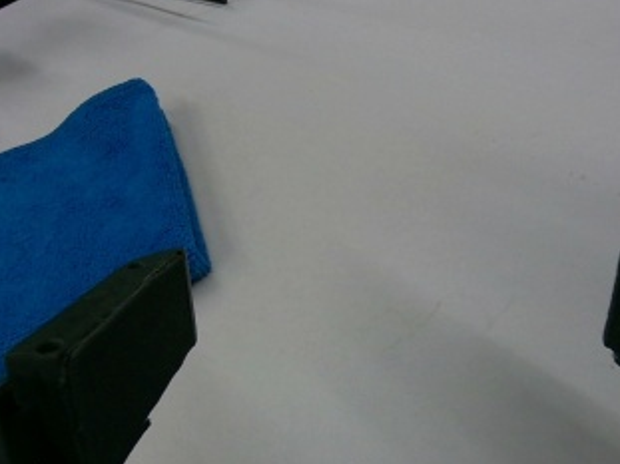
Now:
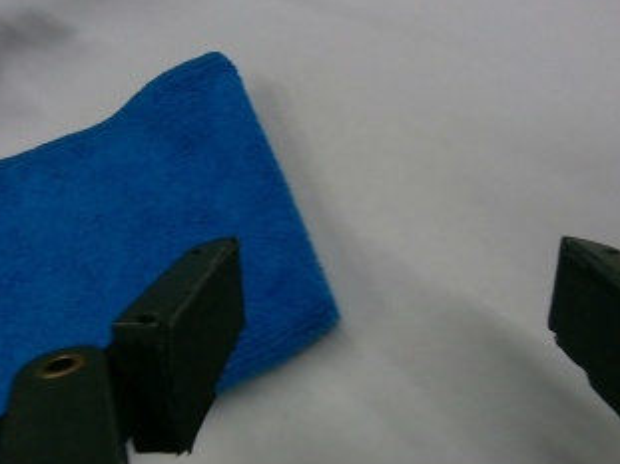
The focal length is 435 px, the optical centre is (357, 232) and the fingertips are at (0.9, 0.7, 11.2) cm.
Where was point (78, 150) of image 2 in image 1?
[23, 158]
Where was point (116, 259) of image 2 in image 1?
[45, 236]
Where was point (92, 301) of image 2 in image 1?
[22, 266]
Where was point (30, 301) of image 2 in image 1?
out of view
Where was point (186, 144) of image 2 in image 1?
[109, 149]
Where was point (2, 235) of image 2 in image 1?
out of view
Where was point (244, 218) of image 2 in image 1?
[144, 198]
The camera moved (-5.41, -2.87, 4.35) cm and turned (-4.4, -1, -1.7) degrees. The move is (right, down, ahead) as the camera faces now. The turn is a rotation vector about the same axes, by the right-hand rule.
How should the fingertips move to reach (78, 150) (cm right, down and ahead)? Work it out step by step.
Match in image 1: (23, 158)
Lens distortion: small
With the camera's turn undone = (23, 158) rotated by (4.4, 1, 1.7) degrees = (32, 114)
Shift in x = 32 - 78 = -46 px
Pixels from centre = 32 - 357 = -325 px
Depth = (focal length * move right - pixels from centre * move ahead) / shift = (435 * (-5.41) - (-325) * 4.35) / (-46) = (-2353.35 - (-1413.75)) / (-46) = -939.6 / (-46) = 20.4 cm
Right of the camera = (x - centre x) * depth / focal length = (78 - 357) * 20.4 / 435 = -13.1 cm
Down from the camera = (y - centre y) * depth / focal length = (150 - 232) * 20.4 / 435 = -3.8 cm
Offset = (right, down, depth) - fingertips = (-13.1, -3.8, 20.4) - (0.9, 0.7, 11.2) = (-14.0, -4.5, 9.2) cm
Between the fingers? no
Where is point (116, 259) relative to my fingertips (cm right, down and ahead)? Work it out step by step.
Match in image 1: (45, 236)
Lens distortion: small
With the camera's turn undone = (45, 236) rotated by (4.4, 1, 1.7) degrees = (56, 194)
Shift in y = 194 - 259 = -65 px
Pixels from centre = 194 - 232 = -38 px
Depth = (focal length * move down - pixels from centre * move ahead) / shift = (435 * (-2.87) - (-38) * 4.35) / (-65) = (-1248.45 - (-165.3)) / (-65) = -1083.15 / (-65) = 16.7 cm
Right of the camera = (x - centre x) * depth / focal length = (116 - 357) * 16.7 / 435 = -9.3 cm
Down from the camera = (y - centre y) * depth / focal length = (259 - 232) * 16.7 / 435 = 1.0 cm
Offset = (right, down, depth) - fingertips = (-9.3, 1.0, 16.7) - (0.9, 0.7, 11.2) = (-10.2, 0.3, 5.5) cm
Between the fingers? no
